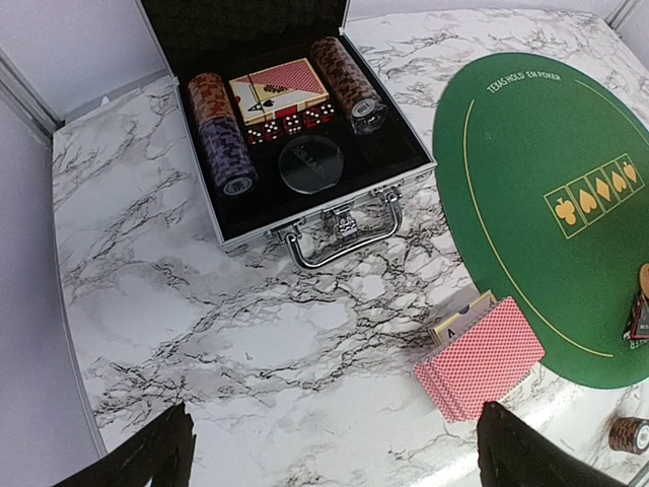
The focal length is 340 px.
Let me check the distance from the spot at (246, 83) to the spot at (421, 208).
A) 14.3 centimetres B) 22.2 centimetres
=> B)
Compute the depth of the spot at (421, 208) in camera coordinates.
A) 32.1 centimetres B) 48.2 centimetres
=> A)
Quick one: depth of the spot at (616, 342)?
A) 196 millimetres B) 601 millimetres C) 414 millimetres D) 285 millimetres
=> D)
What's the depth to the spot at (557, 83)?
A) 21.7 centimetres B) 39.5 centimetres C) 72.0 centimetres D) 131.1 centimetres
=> B)
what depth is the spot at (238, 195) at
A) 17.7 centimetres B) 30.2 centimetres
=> B)
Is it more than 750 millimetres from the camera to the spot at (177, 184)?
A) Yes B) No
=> B)
